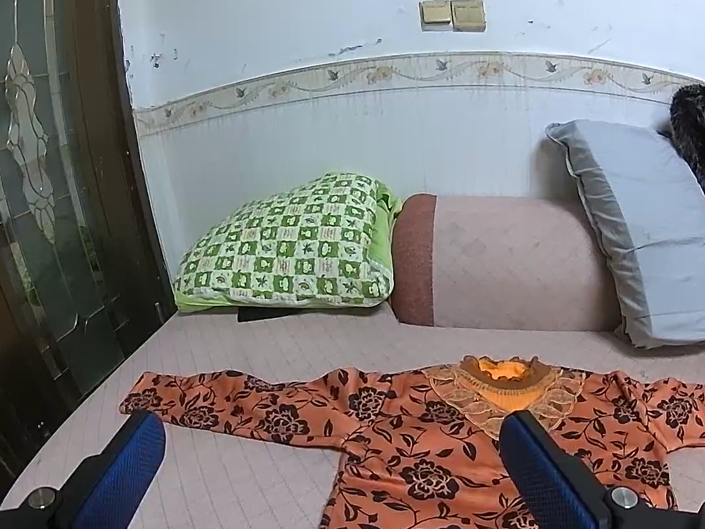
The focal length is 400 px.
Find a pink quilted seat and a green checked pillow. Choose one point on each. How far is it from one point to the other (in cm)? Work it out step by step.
Pink quilted seat: pixel (216, 507), depth ≈ 44.0 cm
Green checked pillow: pixel (292, 256), depth ≈ 83.1 cm
Offset in the image plane ≈ 36.0 cm
Depth offset = 83.1 - 44.0 = 39.1 cm
Distance = √(offset in the image plane² + depth offset²) = √(36.0² + 39.1²) = 53.1 cm
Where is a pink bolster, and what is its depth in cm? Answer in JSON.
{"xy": [505, 267], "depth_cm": 76.4}
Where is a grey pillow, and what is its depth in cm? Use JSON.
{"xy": [647, 237], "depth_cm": 57.3}
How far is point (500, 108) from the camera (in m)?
0.875
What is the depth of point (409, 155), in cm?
100.6
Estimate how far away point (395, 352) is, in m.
0.735
